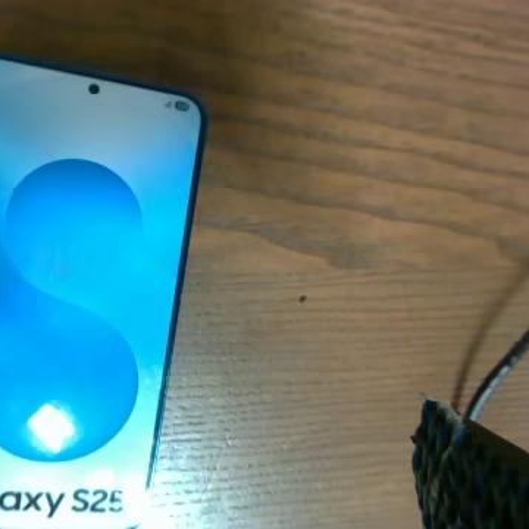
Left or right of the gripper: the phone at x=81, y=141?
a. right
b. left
b. left
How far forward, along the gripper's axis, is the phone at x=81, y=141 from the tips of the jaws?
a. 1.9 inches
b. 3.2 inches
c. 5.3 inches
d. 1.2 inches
b. 3.2 inches
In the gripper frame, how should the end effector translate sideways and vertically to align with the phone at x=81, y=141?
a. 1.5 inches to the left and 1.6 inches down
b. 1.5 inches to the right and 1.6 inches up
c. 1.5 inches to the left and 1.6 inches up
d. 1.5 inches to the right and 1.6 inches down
c. 1.5 inches to the left and 1.6 inches up
